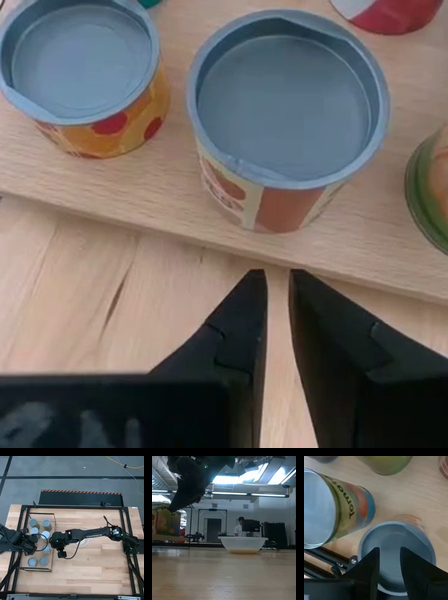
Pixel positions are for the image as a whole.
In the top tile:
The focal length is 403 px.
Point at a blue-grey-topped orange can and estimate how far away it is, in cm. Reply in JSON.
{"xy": [289, 106], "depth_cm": 13.0}
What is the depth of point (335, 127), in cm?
13.0
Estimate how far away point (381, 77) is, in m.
0.13
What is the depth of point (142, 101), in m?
0.16
